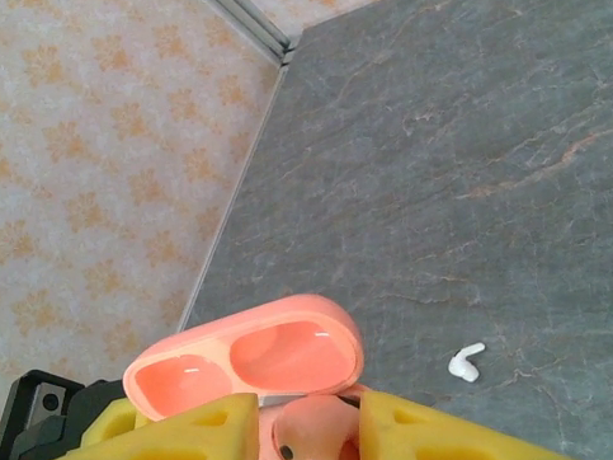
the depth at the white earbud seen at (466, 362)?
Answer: 37.5 centimeters
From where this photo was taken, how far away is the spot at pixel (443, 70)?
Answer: 54.2 centimeters
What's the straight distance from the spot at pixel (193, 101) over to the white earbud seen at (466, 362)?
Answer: 58.3 centimeters
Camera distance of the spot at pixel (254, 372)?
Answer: 10.9 centimeters
